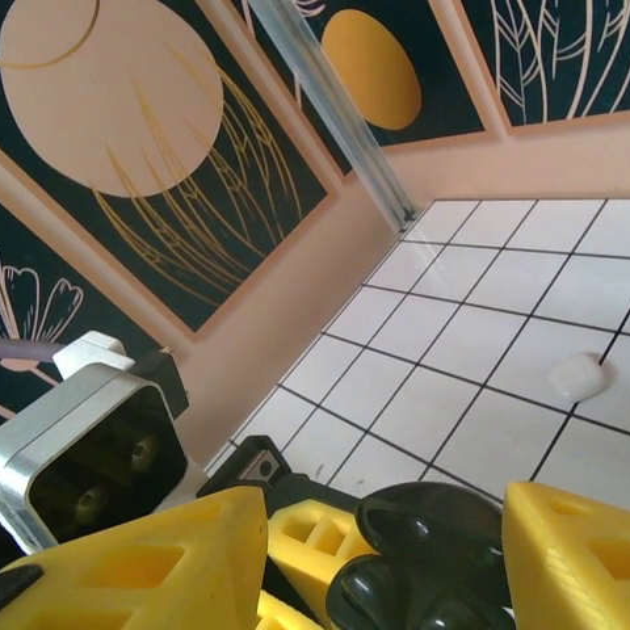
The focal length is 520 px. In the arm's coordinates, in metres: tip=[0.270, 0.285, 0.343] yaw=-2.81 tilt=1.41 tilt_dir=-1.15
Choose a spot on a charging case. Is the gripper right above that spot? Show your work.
Charging case: at (419, 551)
Where the gripper would land: (472, 599)
Gap right in the picture ≈ -0.010 m
Gap up in the picture ≈ 0.012 m
Picture right, in the arm's axes = (cos(yaw), sin(yaw)) = (cos(-2.81), sin(-2.81)) = (-0.946, -0.326)
Picture up, in the arm's axes = (-sin(yaw), cos(yaw)) = (0.326, -0.946)
Move = gap right × picture right + gap up × picture up = -0.010 × (-0.946, -0.326) + 0.012 × (0.326, -0.946) = (0.013, -0.008) m
Goal = tip + move = (0.270, 0.285) + (0.013, -0.008) = (0.283, 0.277) m
Distance to move = √(0.013² + (-0.008)²) = 0.015 m
Lined up (within 0.02 m)? 0.015 < 0.02, so yes
